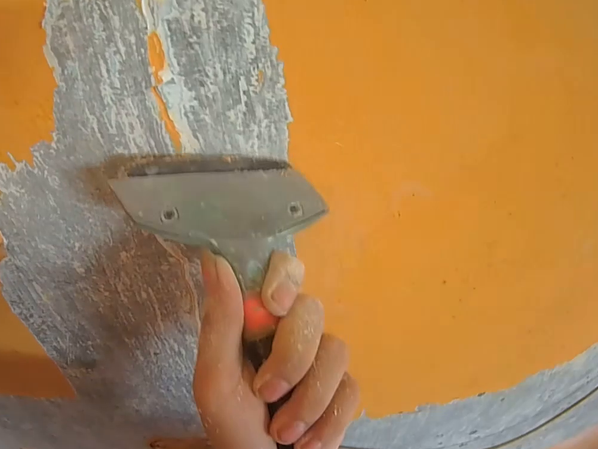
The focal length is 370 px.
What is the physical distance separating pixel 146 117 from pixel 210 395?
13.7 centimetres

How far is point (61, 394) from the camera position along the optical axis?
1.040 ft

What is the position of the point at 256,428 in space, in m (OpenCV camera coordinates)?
(-0.017, 0.089, 0.144)

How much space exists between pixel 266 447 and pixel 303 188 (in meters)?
0.13

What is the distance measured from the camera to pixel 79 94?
6.04 inches

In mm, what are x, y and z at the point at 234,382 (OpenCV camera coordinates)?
(-27, 68, 148)

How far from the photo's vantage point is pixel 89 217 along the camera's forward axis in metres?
0.20

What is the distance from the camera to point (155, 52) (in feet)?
0.49

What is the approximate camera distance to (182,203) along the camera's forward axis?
164 millimetres

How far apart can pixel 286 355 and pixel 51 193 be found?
0.533ft

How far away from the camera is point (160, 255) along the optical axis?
0.22 m

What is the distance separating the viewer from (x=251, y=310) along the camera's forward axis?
0.527 feet

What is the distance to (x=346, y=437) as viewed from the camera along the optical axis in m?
0.43

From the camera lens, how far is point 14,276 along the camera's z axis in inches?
8.33

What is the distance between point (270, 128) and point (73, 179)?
11.4cm

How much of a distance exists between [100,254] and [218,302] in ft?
0.36

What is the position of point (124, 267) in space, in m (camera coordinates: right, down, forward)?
(-0.114, 0.027, 0.221)
